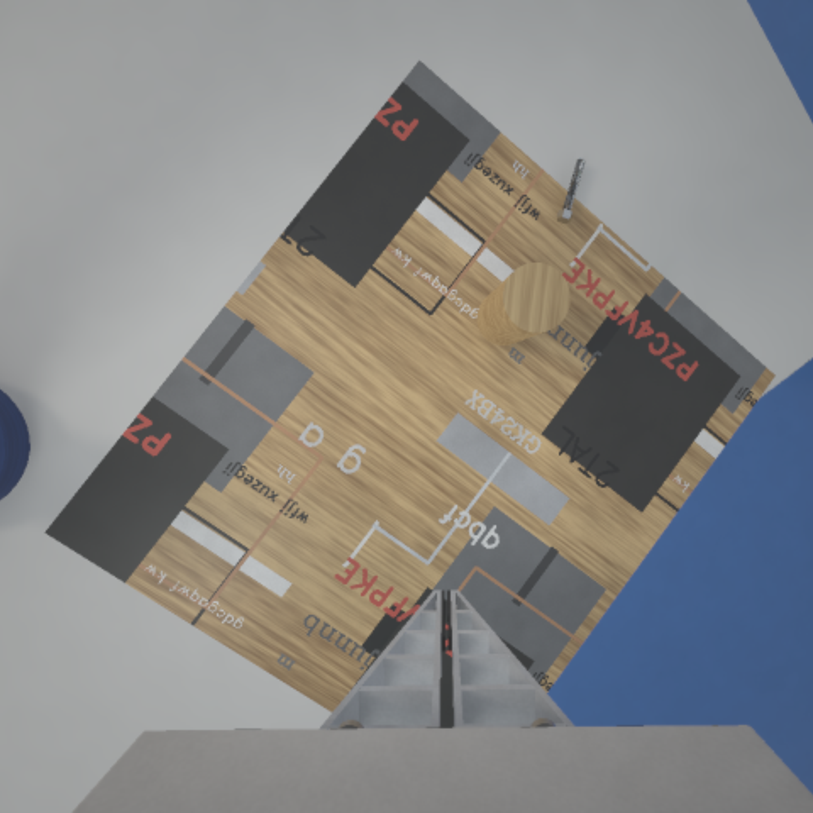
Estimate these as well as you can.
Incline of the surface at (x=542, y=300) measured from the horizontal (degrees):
0°
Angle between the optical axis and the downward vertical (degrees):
3°
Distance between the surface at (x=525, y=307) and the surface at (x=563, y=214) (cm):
10.9 cm
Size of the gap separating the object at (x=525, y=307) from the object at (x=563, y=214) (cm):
6.1 cm
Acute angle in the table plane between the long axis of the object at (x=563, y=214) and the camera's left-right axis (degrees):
73°
